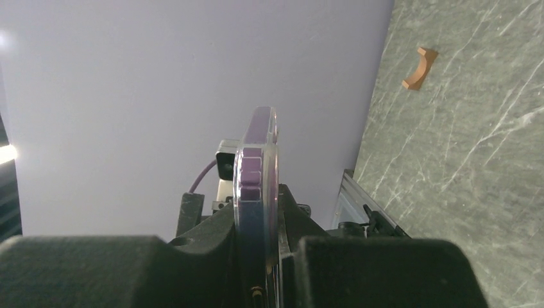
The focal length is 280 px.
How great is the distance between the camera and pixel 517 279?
13.46 inches

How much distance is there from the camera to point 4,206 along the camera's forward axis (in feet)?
7.560

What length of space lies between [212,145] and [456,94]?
555mm

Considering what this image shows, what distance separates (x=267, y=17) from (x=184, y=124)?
33.4 centimetres

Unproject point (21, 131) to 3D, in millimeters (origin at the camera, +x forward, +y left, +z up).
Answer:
(663, 616, 50)

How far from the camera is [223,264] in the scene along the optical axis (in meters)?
0.065

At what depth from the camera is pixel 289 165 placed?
79.6 cm

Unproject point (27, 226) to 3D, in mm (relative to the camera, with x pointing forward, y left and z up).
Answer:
(741, 672, -199)

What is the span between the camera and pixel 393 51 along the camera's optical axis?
63.9cm

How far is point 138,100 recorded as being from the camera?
67.7 cm

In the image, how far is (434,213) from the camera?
18.91 inches

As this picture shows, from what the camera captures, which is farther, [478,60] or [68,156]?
[68,156]

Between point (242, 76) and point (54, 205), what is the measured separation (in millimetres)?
607

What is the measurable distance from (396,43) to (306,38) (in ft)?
0.687

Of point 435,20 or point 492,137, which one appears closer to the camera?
point 492,137

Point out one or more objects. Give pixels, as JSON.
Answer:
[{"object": "clear phone case", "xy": [272, 137]}]

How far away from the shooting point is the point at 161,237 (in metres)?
0.813

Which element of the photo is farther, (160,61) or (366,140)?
(366,140)
